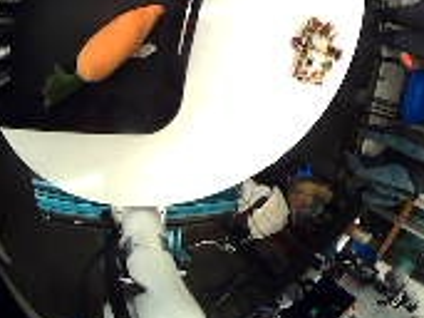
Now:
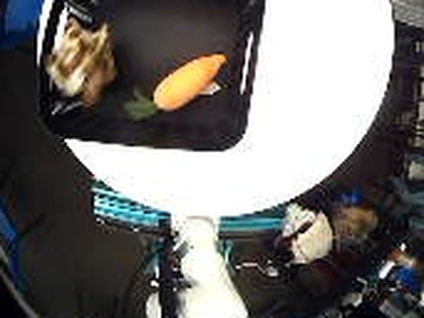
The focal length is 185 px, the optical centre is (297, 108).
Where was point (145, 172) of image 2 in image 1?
[75, 160]
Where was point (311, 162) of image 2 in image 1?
[266, 141]
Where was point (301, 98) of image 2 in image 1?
[257, 66]
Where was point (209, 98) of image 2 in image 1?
[142, 63]
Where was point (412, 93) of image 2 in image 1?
[370, 71]
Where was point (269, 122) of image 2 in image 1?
[217, 95]
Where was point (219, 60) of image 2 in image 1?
[156, 13]
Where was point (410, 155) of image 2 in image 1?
[364, 131]
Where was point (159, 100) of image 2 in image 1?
[83, 71]
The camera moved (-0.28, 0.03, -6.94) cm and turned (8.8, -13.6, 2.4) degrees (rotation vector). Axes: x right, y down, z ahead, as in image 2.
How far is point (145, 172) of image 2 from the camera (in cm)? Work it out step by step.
Match in image 1: (75, 160)
Lens distortion: too large to triangulate
Depth ≈ 31.9 cm
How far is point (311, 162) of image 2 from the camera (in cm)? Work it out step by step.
Match in image 1: (266, 141)
Lens distortion: small
With the camera's turn undone = (266, 141) rotated by (-8.8, 13.6, -2.4) degrees = (312, 171)
Shift in y = 171 - 162 = 9 px, too small to triangulate
Depth ≈ 53.0 cm
